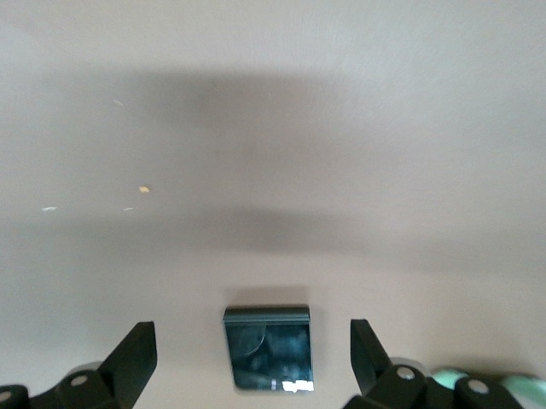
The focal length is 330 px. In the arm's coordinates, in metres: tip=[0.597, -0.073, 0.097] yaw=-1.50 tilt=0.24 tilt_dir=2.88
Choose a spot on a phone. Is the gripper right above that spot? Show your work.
Phone: pixel (268, 349)
Where the gripper would land: (270, 238)
Error right in the image ≈ -0.002 m
Error up in the image ≈ -0.103 m
Image right, in the arm's axes = (cos(yaw), sin(yaw)) = (cos(-1.50), sin(-1.50)) = (0.071, -0.997)
Image up, in the arm's axes = (-sin(yaw), cos(yaw)) = (0.997, 0.071)
Move = error right × image right + error up × image up = -0.002 × (0.071, -0.997) + (-0.103) × (0.997, 0.071) = (-0.103, -0.005) m
New position = tip + move = (0.597, -0.073) + (-0.103, -0.005) = (0.494, -0.078) m
Length of the move = √((-0.103)² + (-0.005)²) = 0.103 m
Lined up (within 0.02 m)? 0.103 ≥ 0.02, so no
